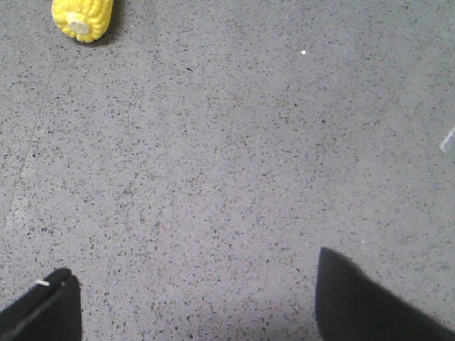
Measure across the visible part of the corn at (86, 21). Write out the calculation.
Physical span ≈ 4.8 cm
Edges: (54, 21), (109, 21)
Apparent span = 109 - 54 = 55 px
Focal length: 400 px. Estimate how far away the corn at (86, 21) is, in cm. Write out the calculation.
Distance from the camera = focal length × physical span / apparent span = 400 × 4.8 / 55 = 34.9 cm
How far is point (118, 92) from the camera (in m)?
0.350
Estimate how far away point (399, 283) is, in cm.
26.3
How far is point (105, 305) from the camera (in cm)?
25.8
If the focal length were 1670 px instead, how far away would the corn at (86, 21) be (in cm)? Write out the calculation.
Distance from the camera = focal length × physical span / apparent span = 1670 × 4.8 / 55 = 145.7 cm
